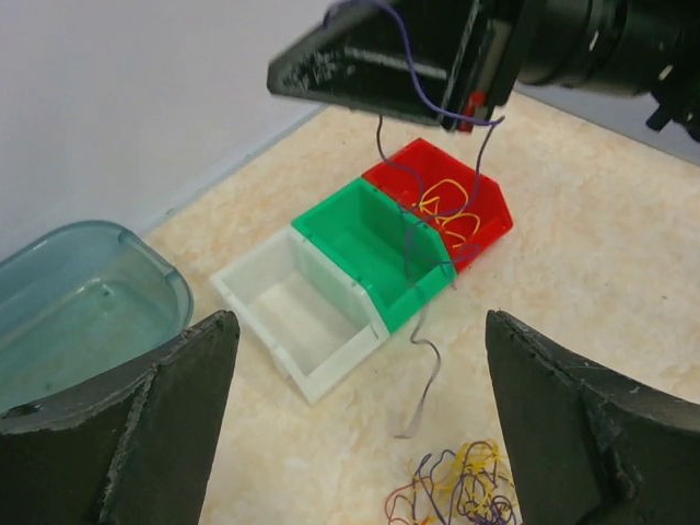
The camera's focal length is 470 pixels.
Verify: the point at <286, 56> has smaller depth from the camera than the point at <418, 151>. yes
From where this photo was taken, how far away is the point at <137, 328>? 60.5 cm
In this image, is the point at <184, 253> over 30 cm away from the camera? yes
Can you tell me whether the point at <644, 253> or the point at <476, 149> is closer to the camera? the point at <644, 253>
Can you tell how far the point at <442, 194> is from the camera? 68.3 cm
